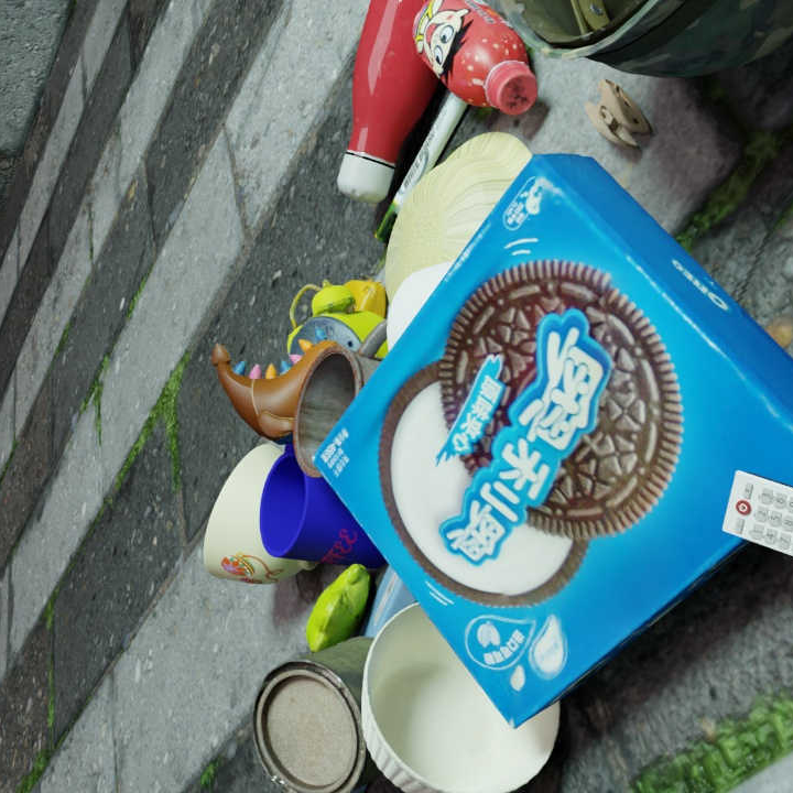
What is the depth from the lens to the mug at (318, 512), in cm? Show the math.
Opposite edges: (285, 445), (378, 567)
Real span across the view: about 11.8 cm
Span in the image = sqrt((378 - 285)^2 + (567 - 445)^2) = 153 px
Focal length: about 1010 px
Distance from the camera = focal length * real span / span in the image = 1010 * 11.8 / 153 = 77.9 cm
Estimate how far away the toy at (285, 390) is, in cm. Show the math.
Opposite edges: (213, 346), (339, 345)
Real span across the view: about 9.3 cm
Span in the image = sqrt((339 - 213)^2 + (346 - 345)^2) = 126 px
Distance from the camera = focal length * real span / span in the image = 1010 * 9.3 / 126 = 74.5 cm
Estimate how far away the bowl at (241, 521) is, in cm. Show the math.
Opposite edges: (265, 442), (265, 584)
Real span across the view: about 11.7 cm
Span in the image = 584 - 442 = 142 px
Distance from the camera = focal length * real span / span in the image = 1010 * 11.7 / 142 = 83.2 cm
